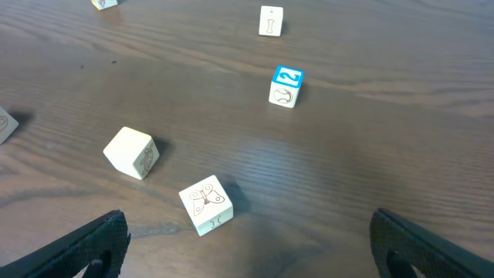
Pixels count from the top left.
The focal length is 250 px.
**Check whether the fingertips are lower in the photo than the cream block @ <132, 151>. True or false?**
True

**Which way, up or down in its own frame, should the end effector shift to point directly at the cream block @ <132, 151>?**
down

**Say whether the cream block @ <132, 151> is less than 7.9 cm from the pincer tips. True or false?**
False

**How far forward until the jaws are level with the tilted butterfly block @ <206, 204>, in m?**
0.073

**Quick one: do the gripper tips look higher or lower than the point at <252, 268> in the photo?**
Higher

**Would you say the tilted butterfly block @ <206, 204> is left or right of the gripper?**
left

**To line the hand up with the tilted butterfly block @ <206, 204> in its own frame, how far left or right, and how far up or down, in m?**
left by 0.028, then down by 0.048

